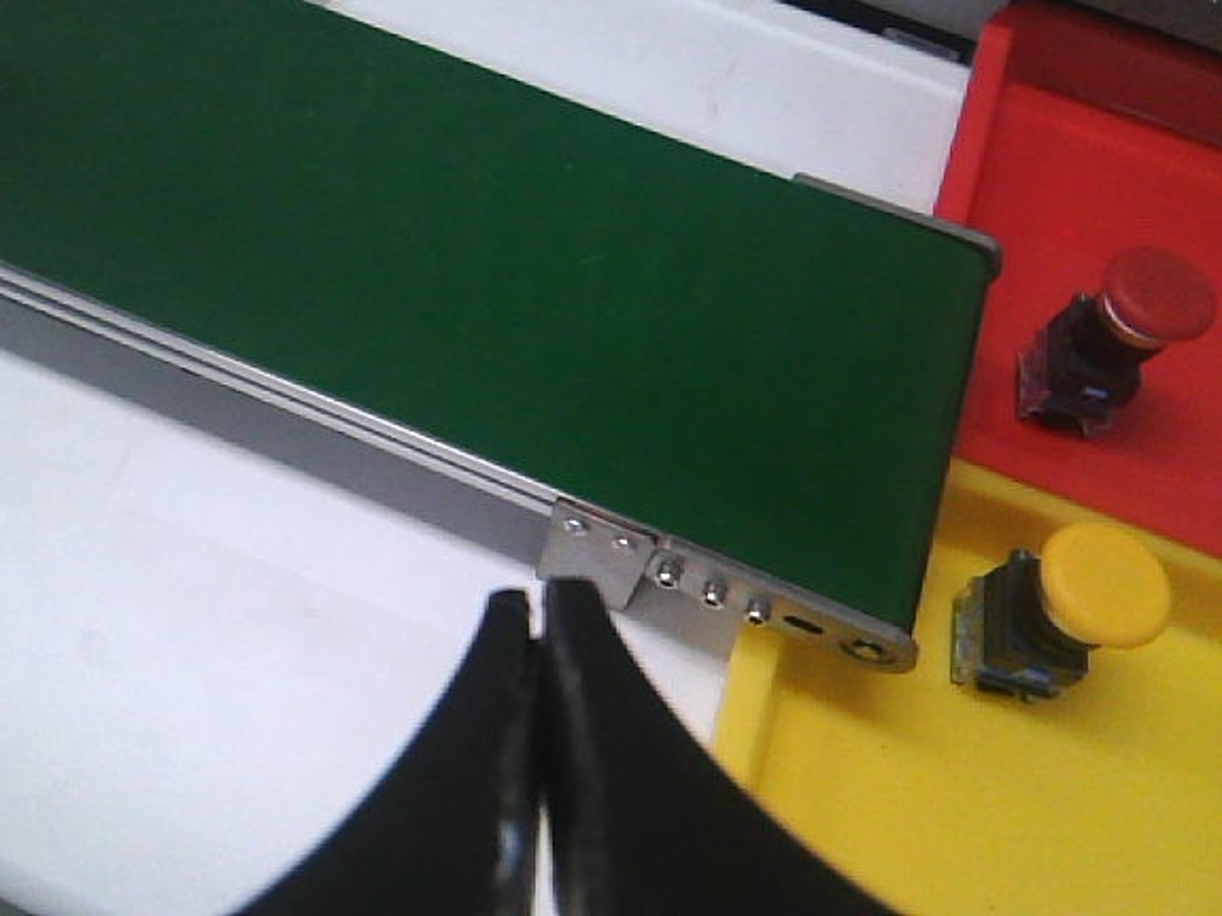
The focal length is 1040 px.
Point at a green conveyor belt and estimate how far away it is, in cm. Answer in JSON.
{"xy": [719, 351], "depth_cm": 34.5}
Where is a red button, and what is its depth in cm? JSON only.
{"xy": [1159, 294], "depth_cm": 36.0}
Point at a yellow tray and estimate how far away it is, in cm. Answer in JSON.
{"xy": [959, 800], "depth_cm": 34.7}
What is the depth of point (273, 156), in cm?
36.8
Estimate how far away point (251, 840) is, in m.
0.324
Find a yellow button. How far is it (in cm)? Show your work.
Location: (1106, 587)
Edge pixels: (1042, 585), (1167, 585)
Size in pixels = 1167 - 1042 = 125 px
True size ≈ 3.7 cm
Depth = focal length * true size / size in pixels = 1040 * 3.7 / 125 = 30.8 cm
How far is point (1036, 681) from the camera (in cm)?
34.2
